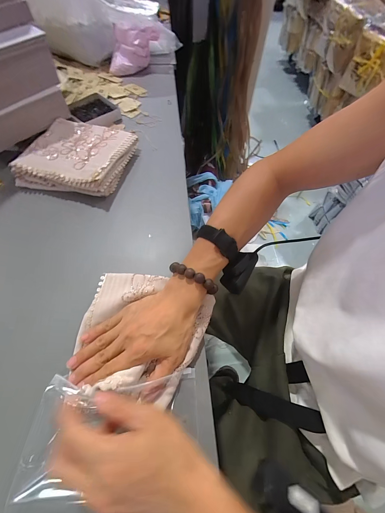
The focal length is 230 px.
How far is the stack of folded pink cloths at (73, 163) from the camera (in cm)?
48.6
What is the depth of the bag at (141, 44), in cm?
70.2
